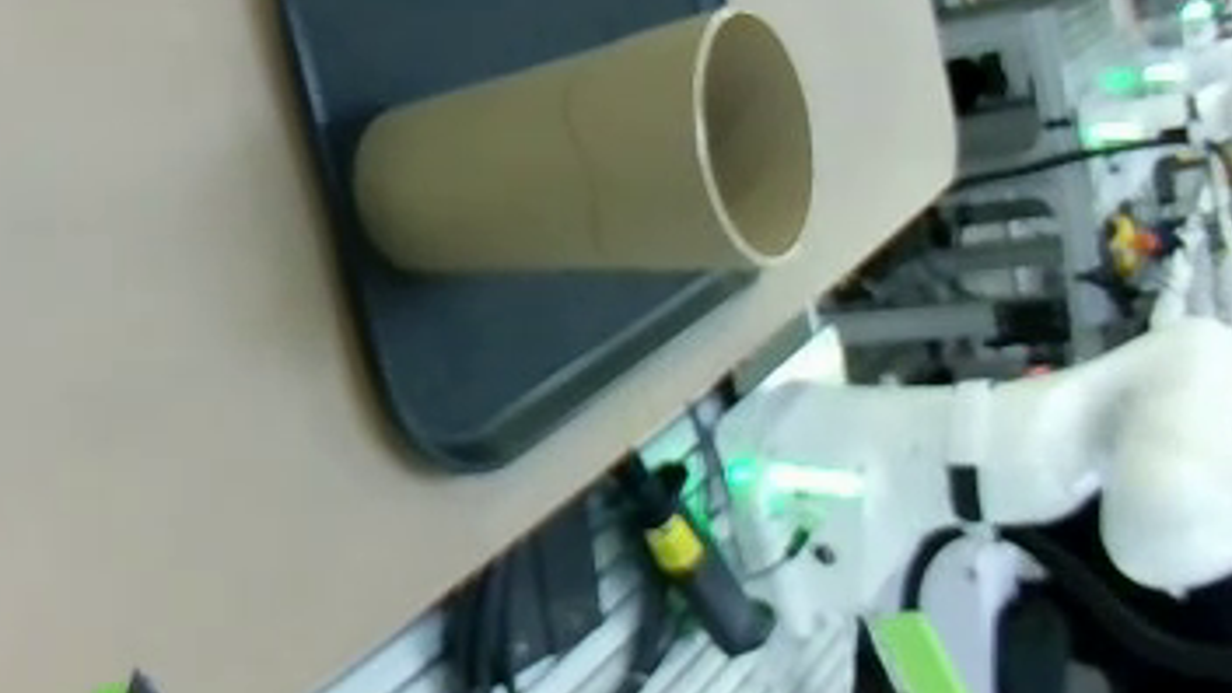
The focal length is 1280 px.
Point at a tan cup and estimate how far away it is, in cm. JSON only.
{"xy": [572, 155], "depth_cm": 40.8}
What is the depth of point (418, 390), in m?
0.502
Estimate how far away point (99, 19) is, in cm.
40.8
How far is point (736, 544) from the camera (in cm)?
92.8
